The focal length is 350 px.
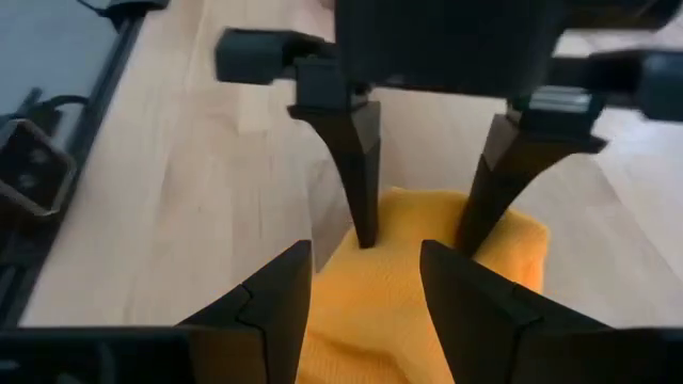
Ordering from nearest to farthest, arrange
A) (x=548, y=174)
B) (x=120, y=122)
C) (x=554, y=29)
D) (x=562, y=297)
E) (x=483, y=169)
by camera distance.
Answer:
(x=554, y=29) → (x=483, y=169) → (x=562, y=297) → (x=548, y=174) → (x=120, y=122)

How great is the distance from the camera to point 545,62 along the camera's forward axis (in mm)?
73

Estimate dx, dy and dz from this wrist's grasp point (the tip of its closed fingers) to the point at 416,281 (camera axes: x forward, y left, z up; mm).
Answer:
(59, -26, -23)

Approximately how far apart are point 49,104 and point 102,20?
0.570 ft

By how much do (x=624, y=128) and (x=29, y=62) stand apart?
19.05 inches

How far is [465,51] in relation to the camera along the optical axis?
0.075m

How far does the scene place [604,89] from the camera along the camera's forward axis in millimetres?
114

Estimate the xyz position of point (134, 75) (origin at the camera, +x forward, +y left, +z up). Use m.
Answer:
(0.292, 0.174, 0.101)

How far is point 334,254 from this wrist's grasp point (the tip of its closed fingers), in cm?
7.8

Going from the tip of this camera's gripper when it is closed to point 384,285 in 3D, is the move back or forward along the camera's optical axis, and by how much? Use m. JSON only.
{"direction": "forward", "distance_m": 0.059}

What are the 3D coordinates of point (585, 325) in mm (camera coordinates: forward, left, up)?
(58, -41, -22)

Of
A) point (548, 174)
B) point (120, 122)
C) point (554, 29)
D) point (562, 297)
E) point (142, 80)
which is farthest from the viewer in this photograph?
point (142, 80)

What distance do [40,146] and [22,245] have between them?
0.056 metres

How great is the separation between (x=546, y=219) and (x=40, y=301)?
277 millimetres

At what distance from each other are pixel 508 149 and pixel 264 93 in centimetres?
19.9

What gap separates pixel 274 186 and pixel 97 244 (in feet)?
0.345

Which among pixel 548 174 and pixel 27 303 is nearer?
pixel 27 303

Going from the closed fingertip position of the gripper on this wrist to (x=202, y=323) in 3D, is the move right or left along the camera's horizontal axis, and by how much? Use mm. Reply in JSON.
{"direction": "left", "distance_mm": 33}

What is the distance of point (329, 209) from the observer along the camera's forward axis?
0.678 feet

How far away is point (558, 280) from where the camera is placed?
17.8cm

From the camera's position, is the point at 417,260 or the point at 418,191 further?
the point at 418,191

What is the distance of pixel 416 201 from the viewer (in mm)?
187

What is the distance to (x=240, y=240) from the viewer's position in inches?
7.71

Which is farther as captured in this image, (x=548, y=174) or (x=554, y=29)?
(x=548, y=174)

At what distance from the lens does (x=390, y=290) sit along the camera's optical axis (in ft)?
0.546

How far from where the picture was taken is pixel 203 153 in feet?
0.775

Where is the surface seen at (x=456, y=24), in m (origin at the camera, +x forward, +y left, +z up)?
(0.072, -0.024, 0.036)
